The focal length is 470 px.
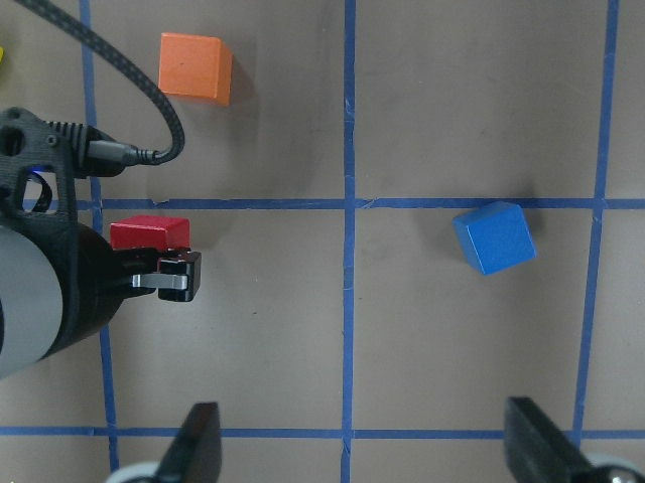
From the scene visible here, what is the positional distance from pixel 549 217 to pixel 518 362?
0.148 meters

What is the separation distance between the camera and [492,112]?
0.435m

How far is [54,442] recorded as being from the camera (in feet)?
1.614

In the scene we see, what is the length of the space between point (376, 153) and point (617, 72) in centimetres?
23.1

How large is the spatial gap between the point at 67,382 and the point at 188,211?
0.730ft

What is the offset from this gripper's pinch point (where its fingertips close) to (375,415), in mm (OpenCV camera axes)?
(40, 121, 321)

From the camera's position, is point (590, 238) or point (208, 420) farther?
point (590, 238)

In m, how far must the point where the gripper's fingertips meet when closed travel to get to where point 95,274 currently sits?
0.184

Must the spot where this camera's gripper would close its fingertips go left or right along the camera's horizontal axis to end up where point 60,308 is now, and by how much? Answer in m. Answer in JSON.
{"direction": "left", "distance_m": 0.146}

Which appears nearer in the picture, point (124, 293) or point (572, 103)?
point (124, 293)

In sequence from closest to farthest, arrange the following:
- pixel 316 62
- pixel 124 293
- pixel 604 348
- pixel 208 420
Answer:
1. pixel 208 420
2. pixel 124 293
3. pixel 316 62
4. pixel 604 348

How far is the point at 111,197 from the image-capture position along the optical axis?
453 mm

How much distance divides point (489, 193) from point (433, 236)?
0.216 ft

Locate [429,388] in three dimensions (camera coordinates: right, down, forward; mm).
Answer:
(107, 150, 476)

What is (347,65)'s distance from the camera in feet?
1.413

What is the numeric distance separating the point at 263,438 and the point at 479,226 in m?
0.305

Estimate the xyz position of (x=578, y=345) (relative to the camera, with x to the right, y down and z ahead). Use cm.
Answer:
(25.4, 10.4, 46.6)

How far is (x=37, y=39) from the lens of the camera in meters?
0.432

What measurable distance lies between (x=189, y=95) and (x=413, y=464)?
422 millimetres

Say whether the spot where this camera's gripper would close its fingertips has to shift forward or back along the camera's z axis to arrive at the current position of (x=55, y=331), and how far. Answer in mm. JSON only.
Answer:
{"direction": "forward", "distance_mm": 78}

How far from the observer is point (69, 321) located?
24.4 centimetres

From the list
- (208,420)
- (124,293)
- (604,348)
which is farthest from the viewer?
(604,348)

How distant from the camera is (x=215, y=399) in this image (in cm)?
48.2

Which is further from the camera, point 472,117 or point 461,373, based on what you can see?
point 461,373

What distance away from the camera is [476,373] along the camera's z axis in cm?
47.3

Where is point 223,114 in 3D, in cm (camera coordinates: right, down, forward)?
(-9.5, -11.9, 43.9)

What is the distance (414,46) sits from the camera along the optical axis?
16.82 inches
